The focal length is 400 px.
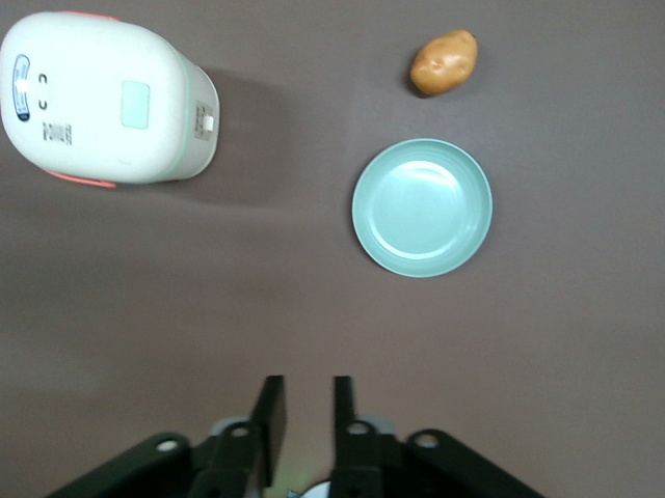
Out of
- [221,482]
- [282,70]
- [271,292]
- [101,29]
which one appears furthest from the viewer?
[271,292]

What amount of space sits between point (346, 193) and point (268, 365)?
0.301 m

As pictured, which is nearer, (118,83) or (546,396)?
(118,83)

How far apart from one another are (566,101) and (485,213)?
194 millimetres

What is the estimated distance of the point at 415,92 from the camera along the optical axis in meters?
0.561

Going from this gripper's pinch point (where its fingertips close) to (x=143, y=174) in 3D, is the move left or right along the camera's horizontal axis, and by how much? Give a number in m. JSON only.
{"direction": "left", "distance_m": 0.196}

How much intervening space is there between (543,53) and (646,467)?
68.7cm

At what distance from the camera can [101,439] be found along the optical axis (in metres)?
0.674

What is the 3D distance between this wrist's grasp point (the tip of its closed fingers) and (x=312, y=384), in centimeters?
51.9

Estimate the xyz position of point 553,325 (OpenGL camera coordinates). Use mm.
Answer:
(337, -118, -621)

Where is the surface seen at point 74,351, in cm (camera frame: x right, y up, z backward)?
(-42.7, -16.5, -64.4)

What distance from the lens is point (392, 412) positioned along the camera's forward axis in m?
0.653

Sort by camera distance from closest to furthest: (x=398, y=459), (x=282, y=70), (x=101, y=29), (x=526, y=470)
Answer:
(x=398, y=459) → (x=101, y=29) → (x=282, y=70) → (x=526, y=470)

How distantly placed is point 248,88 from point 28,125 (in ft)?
0.881

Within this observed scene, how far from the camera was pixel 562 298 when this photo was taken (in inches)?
24.12

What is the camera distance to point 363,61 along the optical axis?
21.87 inches

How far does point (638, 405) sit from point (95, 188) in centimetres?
92.0

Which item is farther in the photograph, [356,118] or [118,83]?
[356,118]

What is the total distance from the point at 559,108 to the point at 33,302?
2.782ft

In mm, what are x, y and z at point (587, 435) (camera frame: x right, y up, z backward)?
(414, -307, -655)

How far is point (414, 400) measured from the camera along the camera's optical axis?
0.649 meters

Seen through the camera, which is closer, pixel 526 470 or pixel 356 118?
pixel 356 118

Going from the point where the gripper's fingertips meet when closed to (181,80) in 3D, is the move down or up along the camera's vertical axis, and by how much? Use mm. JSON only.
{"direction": "up", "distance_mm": 229}

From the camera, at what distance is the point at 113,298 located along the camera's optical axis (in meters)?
0.625

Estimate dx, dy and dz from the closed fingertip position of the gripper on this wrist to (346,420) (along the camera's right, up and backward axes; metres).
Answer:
(0.012, 0.003, 0.039)

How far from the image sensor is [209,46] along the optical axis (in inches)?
21.86

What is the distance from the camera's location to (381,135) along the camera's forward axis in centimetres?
57.3
